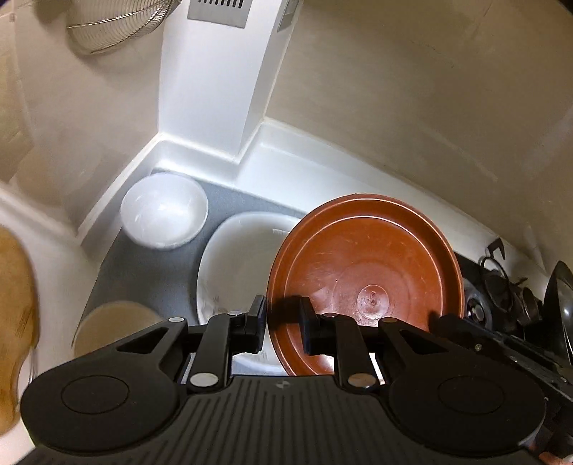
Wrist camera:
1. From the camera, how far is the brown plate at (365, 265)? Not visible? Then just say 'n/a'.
Approx. 0.171 m
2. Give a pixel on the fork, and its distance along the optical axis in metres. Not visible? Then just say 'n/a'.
n/a
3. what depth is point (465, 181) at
Approx. 0.487 m
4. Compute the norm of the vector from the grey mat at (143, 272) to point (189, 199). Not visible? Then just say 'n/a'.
Approx. 0.113 m
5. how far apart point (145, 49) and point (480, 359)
Approx. 0.390 m
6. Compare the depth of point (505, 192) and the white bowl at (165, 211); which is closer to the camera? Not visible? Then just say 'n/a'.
The white bowl at (165, 211)
